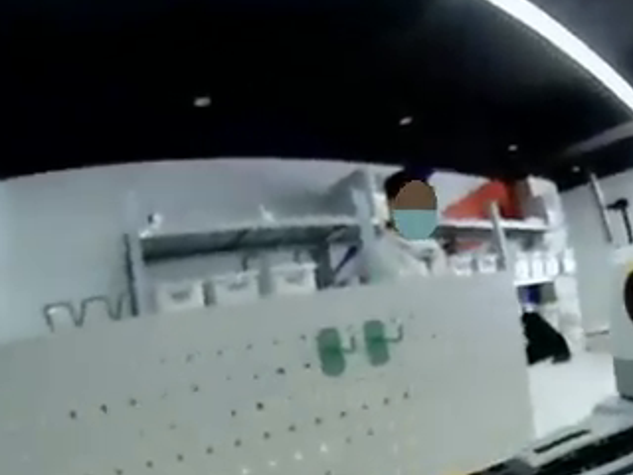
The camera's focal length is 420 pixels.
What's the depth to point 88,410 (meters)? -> around 0.27 m
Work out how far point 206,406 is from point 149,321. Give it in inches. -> around 3 in
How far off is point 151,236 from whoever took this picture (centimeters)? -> around 221 cm
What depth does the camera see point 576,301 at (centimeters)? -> around 403 cm
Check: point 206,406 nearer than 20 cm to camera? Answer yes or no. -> no
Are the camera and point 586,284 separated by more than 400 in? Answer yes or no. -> no
